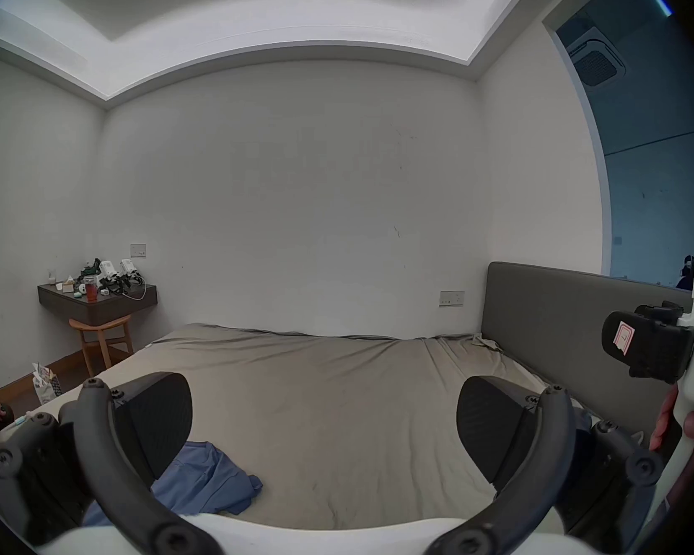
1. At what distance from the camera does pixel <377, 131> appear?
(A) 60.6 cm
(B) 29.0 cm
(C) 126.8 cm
C
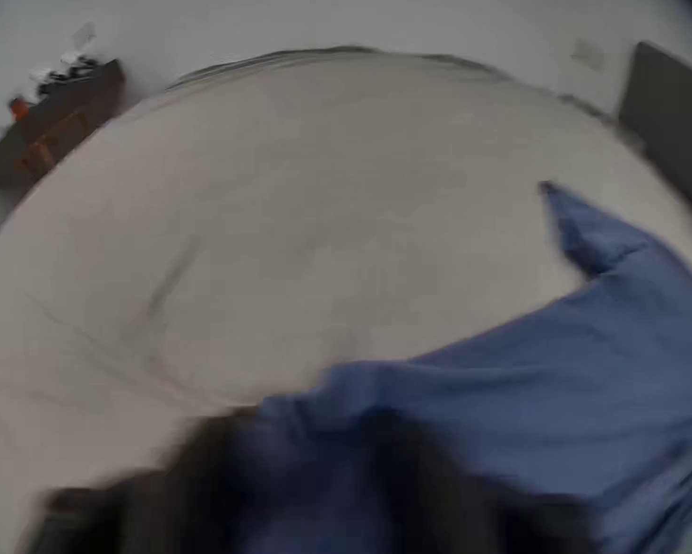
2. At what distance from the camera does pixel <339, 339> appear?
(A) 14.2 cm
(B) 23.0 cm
A
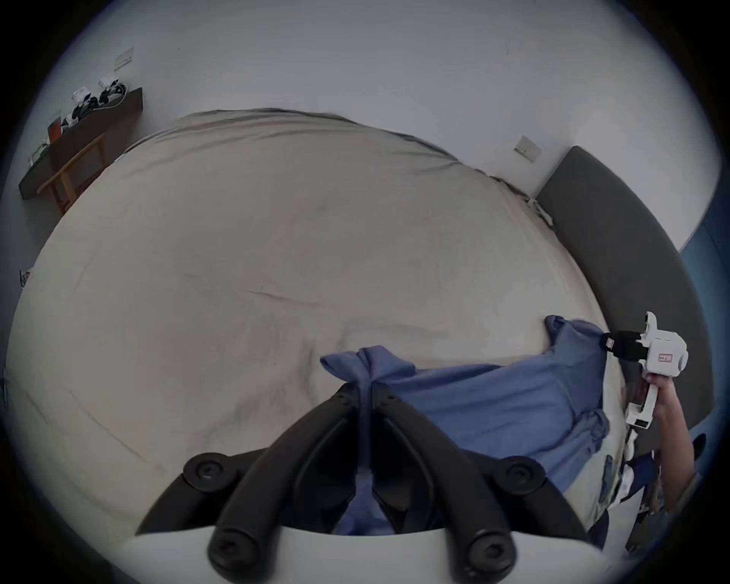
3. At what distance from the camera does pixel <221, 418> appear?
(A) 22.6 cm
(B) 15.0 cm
B
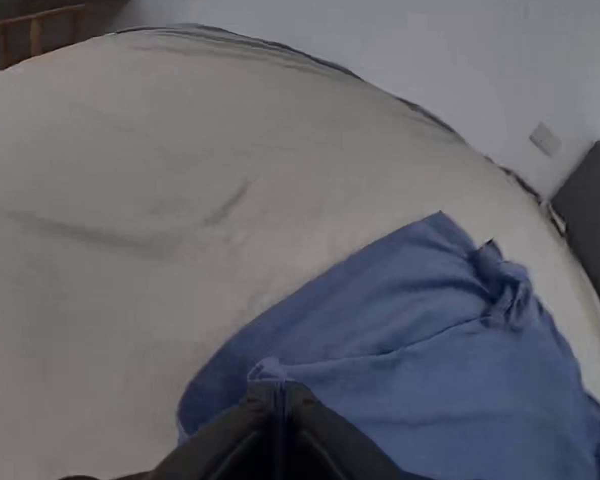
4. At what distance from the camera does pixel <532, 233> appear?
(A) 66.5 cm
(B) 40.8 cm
A
